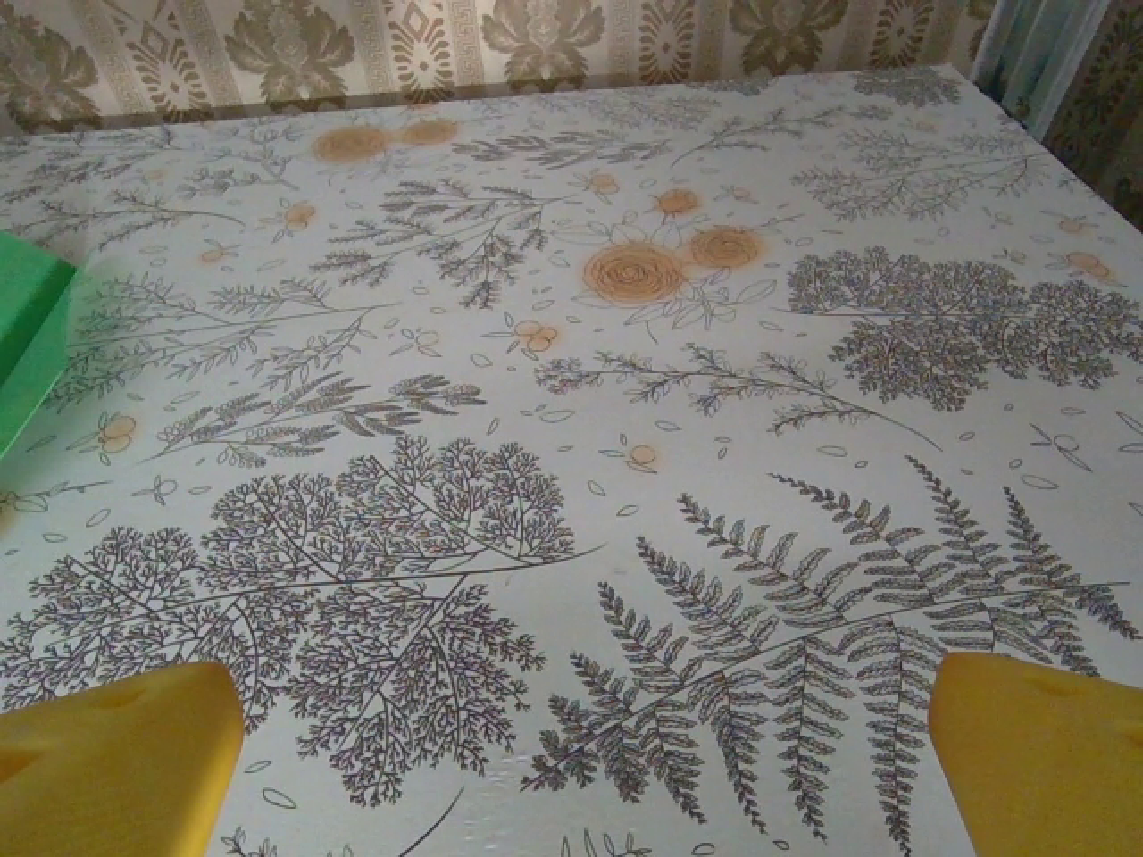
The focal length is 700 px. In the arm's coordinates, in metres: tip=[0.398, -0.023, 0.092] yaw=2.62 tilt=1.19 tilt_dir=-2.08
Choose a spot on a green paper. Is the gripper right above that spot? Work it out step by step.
Green paper: at (38, 277)
Where the gripper would land: (597, 837)
Offset right in the picture: about -0.214 m
Offset up in the picture: about 0.193 m
Picture right, in the arm's axes = (cos(yaw), sin(yaw)) = (cos(2.62), sin(2.62)) = (-0.867, 0.498)
Picture up, in the arm's axes = (-sin(yaw), cos(yaw)) = (-0.498, -0.867)
Move = offset right * picture right + offset up * picture up = -0.214 * (-0.867, 0.498) + 0.193 * (-0.498, -0.867) = (0.089, -0.274) m
Target = tip + move = (0.398, -0.023) + (0.089, -0.274) = (0.487, -0.297) m
Length of the move = sqrt(0.089^2 + (-0.274)^2) = 0.288 m
Lined up (within 0.02 m)? 0.288 >= 0.02, so no
